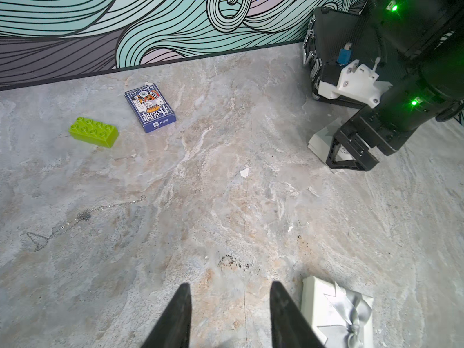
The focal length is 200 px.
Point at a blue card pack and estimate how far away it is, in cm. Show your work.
Position in the image: (153, 110)
Edges: (136, 114), (164, 98)
Size in the image = √((164 − 136)² + (114 − 98)²) = 32 px
Physical size ≈ 5.8 cm
Depth = focal length × physical size / size in the image = 200 × 5.8 / 32 = 36.2 cm
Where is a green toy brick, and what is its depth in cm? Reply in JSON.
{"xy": [89, 131], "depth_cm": 31.8}
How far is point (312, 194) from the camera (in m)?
0.334
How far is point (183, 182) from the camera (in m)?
0.319
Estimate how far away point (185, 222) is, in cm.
28.9
